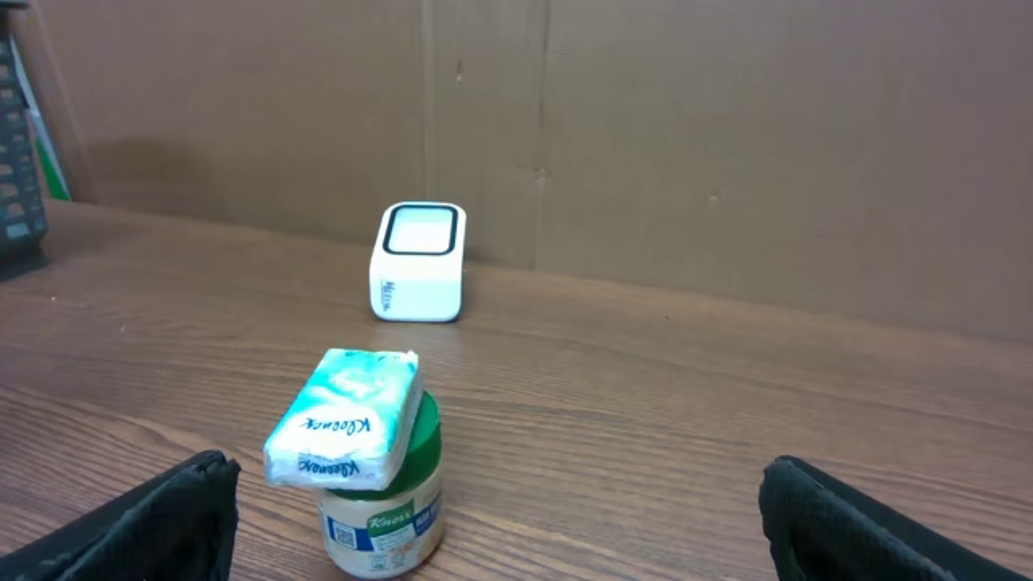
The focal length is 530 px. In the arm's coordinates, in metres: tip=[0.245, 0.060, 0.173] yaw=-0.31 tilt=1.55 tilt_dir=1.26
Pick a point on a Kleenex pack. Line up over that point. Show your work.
Kleenex pack: pixel (339, 441)
Where the gripper would land: below the picture
Error right in the picture ≈ -0.067 m
Error up in the picture ≈ 0.093 m
Picture right, in the arm's axes = (cos(yaw), sin(yaw)) = (cos(-0.31), sin(-0.31)) = (0.952, -0.305)
Picture up, in the arm's axes = (-sin(yaw), cos(yaw)) = (0.305, 0.952)
Move = error right × picture right + error up × picture up = -0.067 × (0.952, -0.305) + 0.093 × (0.305, 0.952) = (-0.035, 0.109) m
Goal = tip + move = (0.245, 0.060) + (-0.035, 0.109) = (0.210, 0.169) m
Length of the move = √((-0.035)² + 0.109²) = 0.114 m
Lined up to begin with (within 0.02 m)? 0.114 ≥ 0.02, so no
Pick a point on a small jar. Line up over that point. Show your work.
Small jar: pixel (381, 523)
Where the gripper would land: below the picture
Error right in the picture ≈ -0.057 m
Error up in the picture ≈ 0.106 m
Picture right, in the arm's axes = (cos(yaw), sin(yaw)) = (cos(-0.31), sin(-0.31)) = (0.952, -0.305)
Picture up, in the arm's axes = (-sin(yaw), cos(yaw)) = (0.305, 0.952)
Move = error right × picture right + error up × picture up = -0.057 × (0.952, -0.305) + 0.106 × (0.305, 0.952) = (-0.022, 0.118) m
Goal = tip + move = (0.245, 0.060) + (-0.022, 0.118) = (0.223, 0.178) m
Length of the move = √((-0.022)² + 0.118²) = 0.120 m
Lined up to begin with (within 0.02 m)? 0.120 ≥ 0.02, so no
